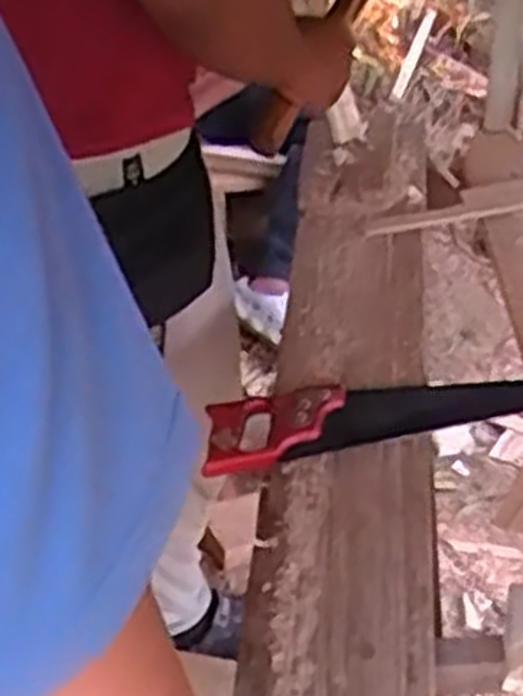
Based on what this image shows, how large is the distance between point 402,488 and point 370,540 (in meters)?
0.065

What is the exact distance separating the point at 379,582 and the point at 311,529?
9.1cm

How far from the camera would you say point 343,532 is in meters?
0.879

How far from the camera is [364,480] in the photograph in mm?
919

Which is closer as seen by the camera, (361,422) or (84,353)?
(84,353)

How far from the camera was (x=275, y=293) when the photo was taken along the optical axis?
216.6cm

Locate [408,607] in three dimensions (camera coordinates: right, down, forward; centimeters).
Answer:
(11.7, 20.6, 80.0)

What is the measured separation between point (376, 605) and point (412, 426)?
0.705 ft

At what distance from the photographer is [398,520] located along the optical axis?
2.861ft

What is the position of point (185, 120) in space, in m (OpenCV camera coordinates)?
(-0.071, -0.218, 1.073)

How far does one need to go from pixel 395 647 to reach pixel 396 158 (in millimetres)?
747

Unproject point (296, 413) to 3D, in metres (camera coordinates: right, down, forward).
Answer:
(0.034, 0.063, 0.977)

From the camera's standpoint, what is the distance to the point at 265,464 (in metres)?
0.949

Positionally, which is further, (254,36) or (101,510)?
(254,36)

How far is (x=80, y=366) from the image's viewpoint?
28.9 centimetres

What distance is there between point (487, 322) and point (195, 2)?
1.551 m

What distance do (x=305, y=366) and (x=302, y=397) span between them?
118 millimetres

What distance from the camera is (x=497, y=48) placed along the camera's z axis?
278.3 cm

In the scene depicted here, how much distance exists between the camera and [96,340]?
0.976 ft

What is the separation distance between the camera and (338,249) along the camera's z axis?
1210 mm
